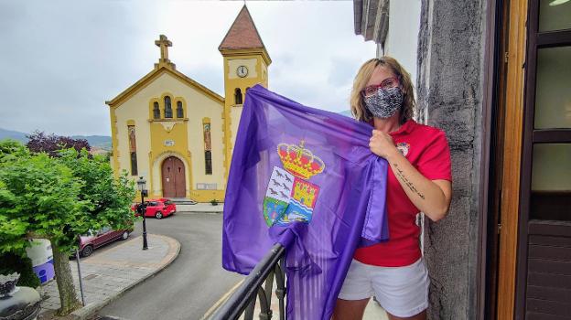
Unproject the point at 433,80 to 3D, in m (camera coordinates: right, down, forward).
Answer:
(0.94, -0.51, 1.83)

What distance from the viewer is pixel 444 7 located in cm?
177

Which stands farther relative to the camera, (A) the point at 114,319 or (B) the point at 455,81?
(A) the point at 114,319

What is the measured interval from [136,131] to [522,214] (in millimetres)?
22723

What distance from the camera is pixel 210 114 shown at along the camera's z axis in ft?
65.3

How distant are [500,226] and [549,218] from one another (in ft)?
0.81

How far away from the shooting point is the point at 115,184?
930cm

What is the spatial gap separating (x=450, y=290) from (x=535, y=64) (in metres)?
1.37

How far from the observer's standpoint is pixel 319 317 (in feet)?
4.84

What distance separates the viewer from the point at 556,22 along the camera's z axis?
127 centimetres

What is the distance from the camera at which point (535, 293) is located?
1318mm

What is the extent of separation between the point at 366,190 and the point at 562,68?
1.02 m

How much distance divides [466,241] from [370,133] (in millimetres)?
940

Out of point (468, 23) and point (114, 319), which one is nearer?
point (468, 23)

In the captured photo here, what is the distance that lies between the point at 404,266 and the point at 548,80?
42.9 inches

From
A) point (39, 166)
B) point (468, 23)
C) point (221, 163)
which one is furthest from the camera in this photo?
point (221, 163)

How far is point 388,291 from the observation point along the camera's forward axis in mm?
1439

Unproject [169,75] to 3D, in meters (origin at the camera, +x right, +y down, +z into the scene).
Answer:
(-8.07, -5.90, 20.06)

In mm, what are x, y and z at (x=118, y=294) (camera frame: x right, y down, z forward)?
(-5348, 4322, 9211)

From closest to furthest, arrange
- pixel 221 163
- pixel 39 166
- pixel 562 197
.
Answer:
pixel 562 197, pixel 39 166, pixel 221 163

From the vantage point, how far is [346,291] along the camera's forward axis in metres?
1.53

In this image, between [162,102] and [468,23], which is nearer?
[468,23]

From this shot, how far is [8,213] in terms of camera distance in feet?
20.5
